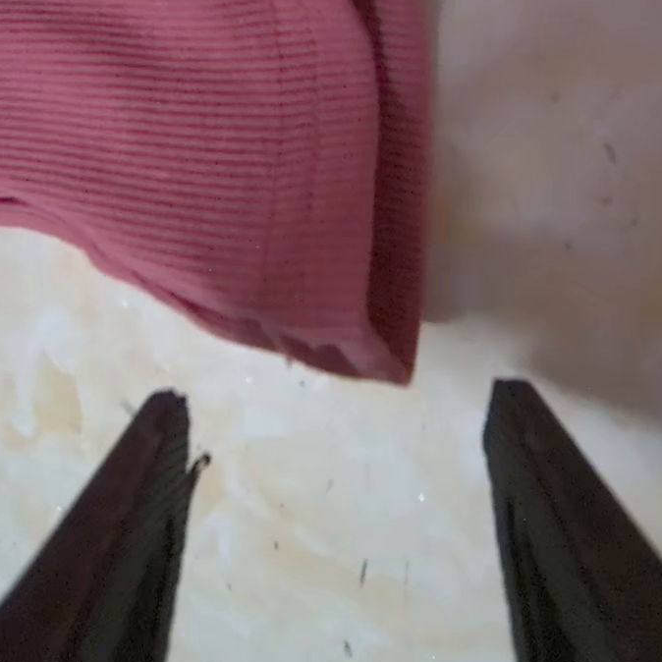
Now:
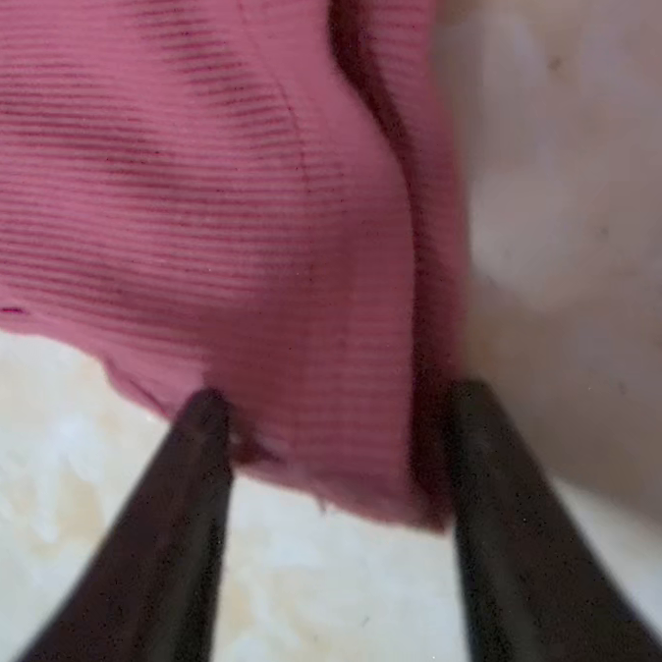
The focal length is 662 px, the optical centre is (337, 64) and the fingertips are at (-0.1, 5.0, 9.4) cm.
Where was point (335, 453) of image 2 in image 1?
[302, 316]
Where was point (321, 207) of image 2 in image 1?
[293, 83]
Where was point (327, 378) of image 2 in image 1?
[295, 244]
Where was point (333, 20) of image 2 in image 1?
out of view
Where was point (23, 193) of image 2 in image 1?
[5, 80]
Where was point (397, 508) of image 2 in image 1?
[361, 365]
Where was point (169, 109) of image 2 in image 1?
out of view
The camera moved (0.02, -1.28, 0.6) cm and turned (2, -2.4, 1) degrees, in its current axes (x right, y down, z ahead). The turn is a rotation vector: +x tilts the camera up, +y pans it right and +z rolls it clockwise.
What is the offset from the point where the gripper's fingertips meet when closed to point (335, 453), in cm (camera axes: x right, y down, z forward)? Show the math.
In image 1: (302, 316)
Lens distortion: small
Corrected for the turn = (302, 316) rotated by (-2, 2.4, -1) degrees = (334, 343)
Disparity in y = 343 - 453 = -110 px
Pixels from centre = 343 - 64 = 279 px
Depth = (focal length · move down - pixels from centre · move ahead) / disparity = (662 · (-1.28) - 279 · 0.6) / (-110) = (-847.36 - 167.4) / (-110) = -1014.76 / (-110) = 9.2 cm
Right of the camera ≈ 0.0 cm
Down from the camera ≈ 5.1 cm
From the fingertips = (right, down, depth) - fingertips = (0.0, 5.1, 9.2) - (-0.1, 5.0, 9.4) = (0.1, 0.1, -0.2) cm
Between the fingers? yes
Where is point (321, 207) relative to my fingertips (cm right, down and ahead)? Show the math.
In image 1: (293, 83)
Lens distortion: small, but non-square pixels can throw off triangulation
Depth by eye ≈ 9.3 cm
Right of the camera = (x - centre x) · depth / focal length = (321 - 337) · 9.3 / 662 = -0.2 cm
Down from the camera = (y - centre y) · depth / focal length = (207 - 64) · 9.3 / 662 = 2.0 cm
From the fingertips = (right, down, depth) - fingertips = (-0.2, 2.0, 9.3) - (-0.1, 5.0, 9.4) = (-0.1, -3.0, -0.1) cm
Between the fingers? no
